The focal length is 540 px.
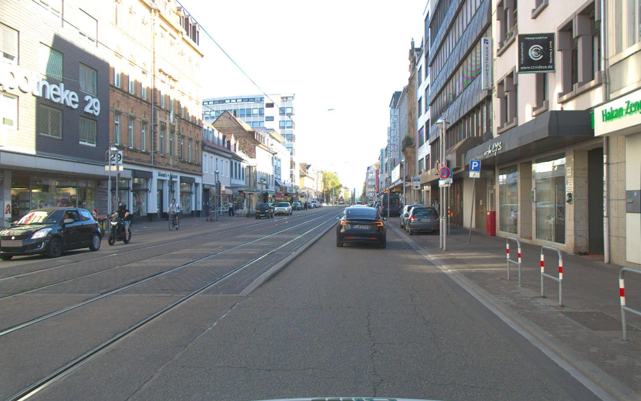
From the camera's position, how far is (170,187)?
135 feet

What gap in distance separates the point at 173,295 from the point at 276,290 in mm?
1789

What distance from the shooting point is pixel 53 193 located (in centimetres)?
3012

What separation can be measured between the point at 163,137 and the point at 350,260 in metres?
34.4

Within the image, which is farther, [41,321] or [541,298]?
[541,298]

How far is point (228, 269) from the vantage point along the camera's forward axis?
12512mm

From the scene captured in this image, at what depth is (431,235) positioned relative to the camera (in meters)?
27.2

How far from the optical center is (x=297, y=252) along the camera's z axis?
55.3 ft

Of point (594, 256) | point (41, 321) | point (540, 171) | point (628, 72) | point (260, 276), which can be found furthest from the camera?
point (540, 171)

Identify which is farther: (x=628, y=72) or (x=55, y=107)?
(x=55, y=107)

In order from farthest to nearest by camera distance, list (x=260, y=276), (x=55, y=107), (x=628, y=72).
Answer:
1. (x=55, y=107)
2. (x=628, y=72)
3. (x=260, y=276)

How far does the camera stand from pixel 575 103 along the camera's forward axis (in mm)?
16065

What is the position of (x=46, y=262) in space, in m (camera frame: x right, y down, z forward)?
(-7.94, 1.77, 15.34)

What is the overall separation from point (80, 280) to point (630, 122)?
1181 centimetres

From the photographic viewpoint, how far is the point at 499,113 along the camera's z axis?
25019mm

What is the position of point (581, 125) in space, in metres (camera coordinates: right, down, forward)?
(6.62, -1.77, 13.93)

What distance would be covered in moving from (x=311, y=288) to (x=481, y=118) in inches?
845

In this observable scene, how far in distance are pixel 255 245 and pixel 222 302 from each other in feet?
37.8

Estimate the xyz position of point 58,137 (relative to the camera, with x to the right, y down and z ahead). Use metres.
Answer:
(-14.85, -3.16, 30.00)

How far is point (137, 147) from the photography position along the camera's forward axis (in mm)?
40615

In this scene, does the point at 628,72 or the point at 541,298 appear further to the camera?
the point at 628,72

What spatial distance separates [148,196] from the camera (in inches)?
1686

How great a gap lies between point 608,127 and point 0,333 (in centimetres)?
1233
